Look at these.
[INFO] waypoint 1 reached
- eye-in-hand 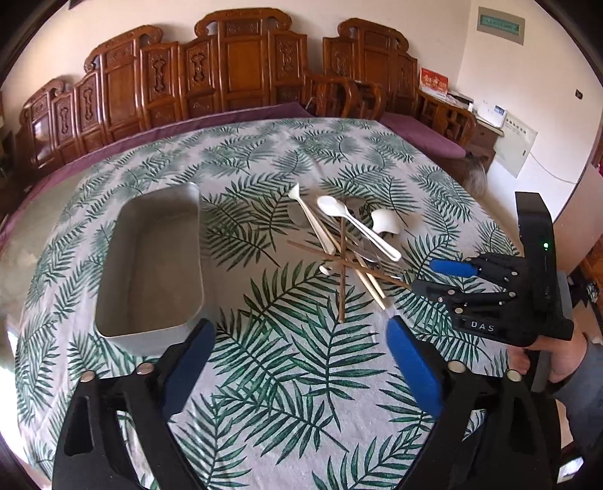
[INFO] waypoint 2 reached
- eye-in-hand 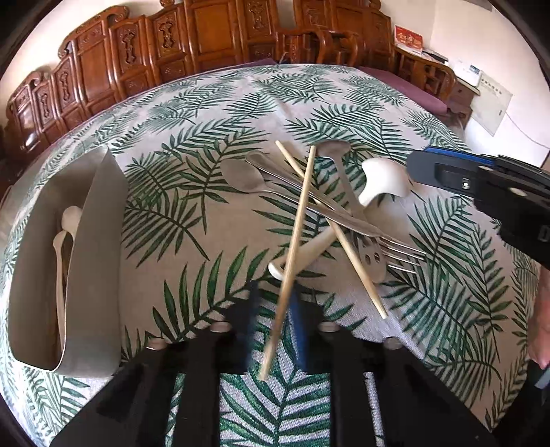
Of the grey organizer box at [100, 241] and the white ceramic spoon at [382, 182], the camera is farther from the white ceramic spoon.
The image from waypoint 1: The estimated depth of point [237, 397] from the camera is 6.8 inches.
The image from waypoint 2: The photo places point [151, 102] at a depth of 13.2 inches.
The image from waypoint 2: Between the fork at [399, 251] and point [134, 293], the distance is 8.0 inches.
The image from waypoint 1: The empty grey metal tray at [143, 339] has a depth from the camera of 6.1 inches.
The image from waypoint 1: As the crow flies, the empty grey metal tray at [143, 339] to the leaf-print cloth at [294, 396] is 5.5 inches.
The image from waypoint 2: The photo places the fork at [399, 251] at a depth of 5.6 inches.
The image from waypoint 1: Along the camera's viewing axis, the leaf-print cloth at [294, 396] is 7.0 inches out.
